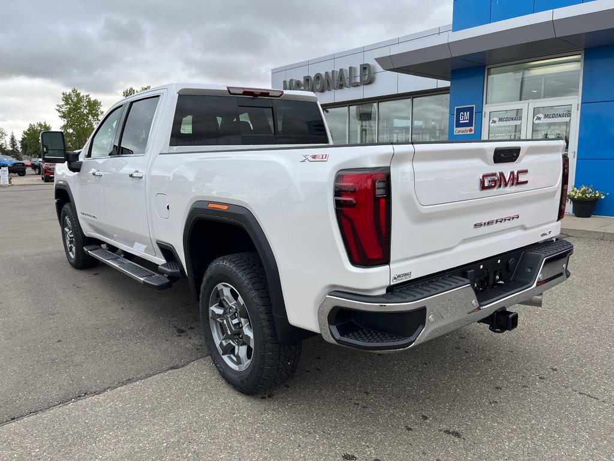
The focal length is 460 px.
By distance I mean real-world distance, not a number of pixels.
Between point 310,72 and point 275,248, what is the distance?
57.0ft

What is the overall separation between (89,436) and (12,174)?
45333 millimetres

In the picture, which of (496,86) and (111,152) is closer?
(111,152)

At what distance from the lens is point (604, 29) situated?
8.03 metres

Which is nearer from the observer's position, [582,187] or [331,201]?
[331,201]

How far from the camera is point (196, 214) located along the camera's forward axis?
10.0 feet

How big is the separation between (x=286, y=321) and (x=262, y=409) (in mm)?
657

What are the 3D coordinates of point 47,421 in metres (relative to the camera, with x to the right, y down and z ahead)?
(-1.51, 1.11, 2.69)

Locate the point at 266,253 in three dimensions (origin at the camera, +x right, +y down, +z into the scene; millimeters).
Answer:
(-222, 127, 2541)

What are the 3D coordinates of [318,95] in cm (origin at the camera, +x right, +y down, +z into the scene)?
(45, -543, 1869)

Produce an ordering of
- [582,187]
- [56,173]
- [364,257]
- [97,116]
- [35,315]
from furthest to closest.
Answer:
1. [97,116]
2. [582,187]
3. [56,173]
4. [35,315]
5. [364,257]

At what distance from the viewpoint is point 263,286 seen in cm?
271

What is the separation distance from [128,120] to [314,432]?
3.45 metres

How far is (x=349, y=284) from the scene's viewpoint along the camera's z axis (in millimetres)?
2201

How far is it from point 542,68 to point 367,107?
8.13 m

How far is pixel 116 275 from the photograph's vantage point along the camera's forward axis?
5.82m

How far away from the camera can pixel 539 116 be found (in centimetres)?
1026

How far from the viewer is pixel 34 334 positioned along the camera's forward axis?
3.99 m

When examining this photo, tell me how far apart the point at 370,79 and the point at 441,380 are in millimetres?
14834

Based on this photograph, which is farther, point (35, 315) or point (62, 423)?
point (35, 315)

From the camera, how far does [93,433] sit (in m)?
2.58

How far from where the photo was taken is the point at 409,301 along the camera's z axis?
2.16 metres

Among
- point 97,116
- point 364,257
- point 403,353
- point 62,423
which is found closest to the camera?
point 364,257
